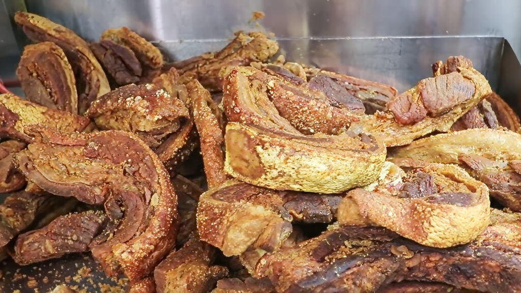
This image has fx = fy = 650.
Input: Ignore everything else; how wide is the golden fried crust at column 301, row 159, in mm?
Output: 41 millimeters.
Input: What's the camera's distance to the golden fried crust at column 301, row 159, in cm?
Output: 49.2 centimeters.
